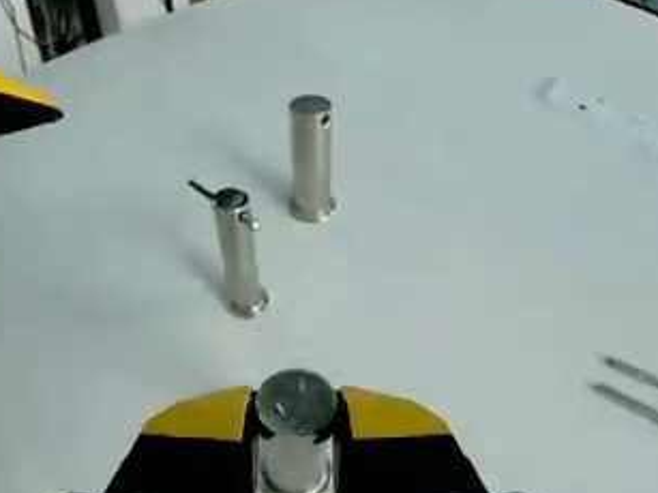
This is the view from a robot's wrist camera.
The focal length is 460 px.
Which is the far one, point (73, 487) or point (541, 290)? point (541, 290)
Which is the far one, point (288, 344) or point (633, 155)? point (633, 155)
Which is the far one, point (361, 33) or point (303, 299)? point (361, 33)
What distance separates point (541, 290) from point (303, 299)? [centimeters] 11.6
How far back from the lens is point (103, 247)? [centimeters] 22.0
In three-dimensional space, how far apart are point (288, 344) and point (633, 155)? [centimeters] 29.4
